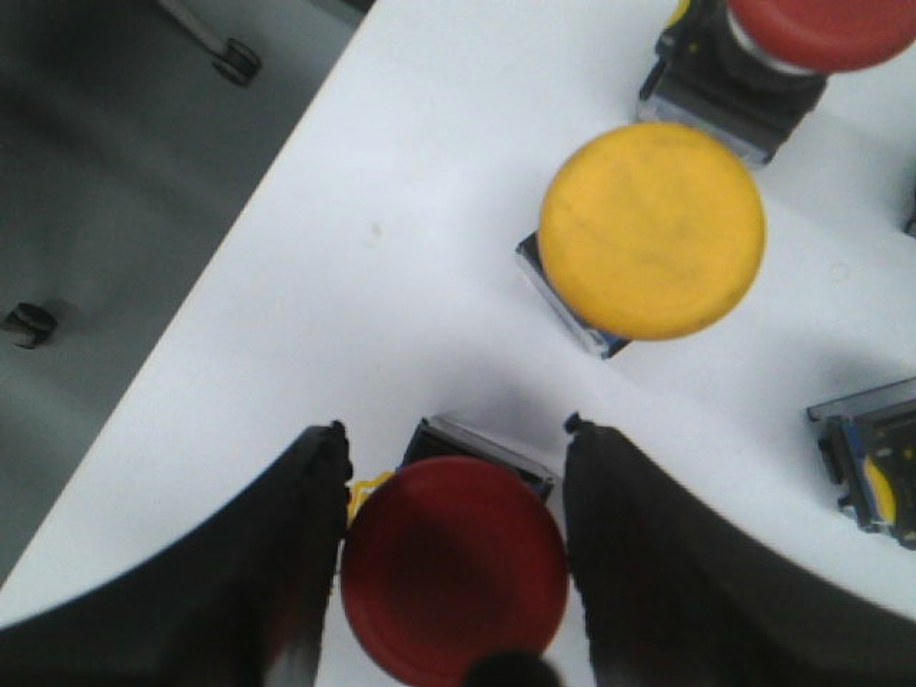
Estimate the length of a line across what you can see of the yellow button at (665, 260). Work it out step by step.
Actual size ≈ 3.7 cm
Edges: (583, 148), (713, 324)
Apparent size = √((713 - 583)² + (324 - 148)²) = 219 px
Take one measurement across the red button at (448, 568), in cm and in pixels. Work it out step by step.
Actual size ≈ 3.7 cm
Edges: (345, 611), (555, 524)
Apparent size = √((555 - 345)² + (611 - 524)²) = 227 px
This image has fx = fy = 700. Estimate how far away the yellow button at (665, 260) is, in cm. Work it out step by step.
Distance = focal length × actual size / apparent size = 700 × 3.7 / 219 = 11.8 cm
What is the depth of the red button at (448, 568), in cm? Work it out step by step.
Distance = focal length × actual size / apparent size = 700 × 3.7 / 227 = 11.4 cm
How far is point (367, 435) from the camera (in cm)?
19.4
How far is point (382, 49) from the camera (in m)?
0.20
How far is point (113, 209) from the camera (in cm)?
96.3
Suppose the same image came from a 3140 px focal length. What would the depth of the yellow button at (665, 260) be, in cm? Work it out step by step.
Distance = focal length × actual size / apparent size = 3140 × 3.7 / 219 = 53.1 cm
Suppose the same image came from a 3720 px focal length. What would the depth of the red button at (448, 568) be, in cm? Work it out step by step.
Distance = focal length × actual size / apparent size = 3720 × 3.7 / 227 = 60.6 cm
